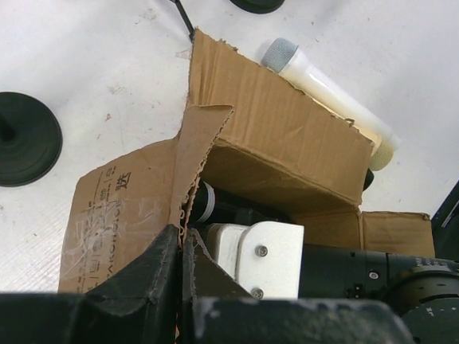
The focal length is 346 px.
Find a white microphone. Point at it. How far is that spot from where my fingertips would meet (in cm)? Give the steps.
Where the fingertips would meet: pixel (182, 234), depth ≈ 14.9 cm
White microphone: pixel (324, 83), depth ≈ 47.0 cm
Forward = object depth - fingertip depth = 47.0 - 14.9 = 32.1 cm
Right of the fingertips ≈ 18.4 cm
Down from the fingertips ≈ -17.0 cm
Straight-line distance = √(forward² + right² + down²) = √(32.1² + 18.4² + (-17.0)²) = 40.7 cm
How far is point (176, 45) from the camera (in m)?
0.466
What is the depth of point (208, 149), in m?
0.139
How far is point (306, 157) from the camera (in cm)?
26.4
